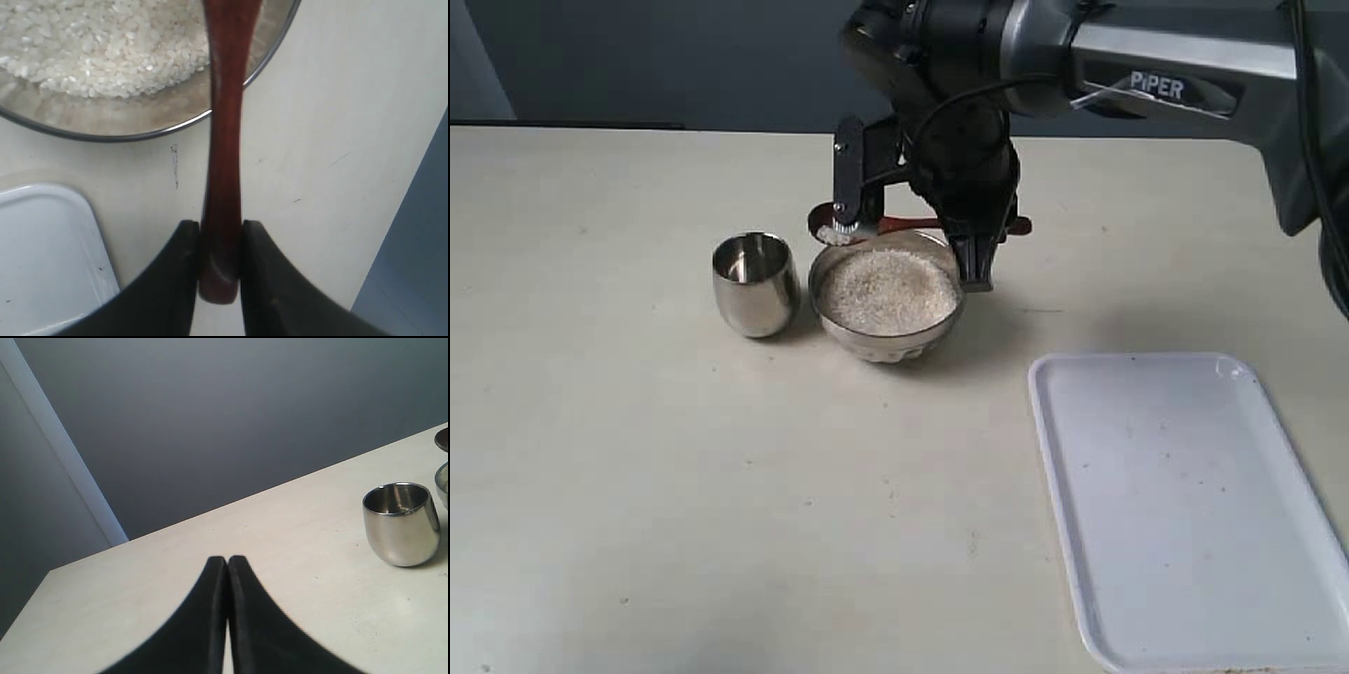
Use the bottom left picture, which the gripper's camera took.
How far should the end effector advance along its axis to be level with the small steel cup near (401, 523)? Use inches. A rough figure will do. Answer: About 9 in.
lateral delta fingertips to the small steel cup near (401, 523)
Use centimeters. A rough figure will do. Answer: Right 19 cm.
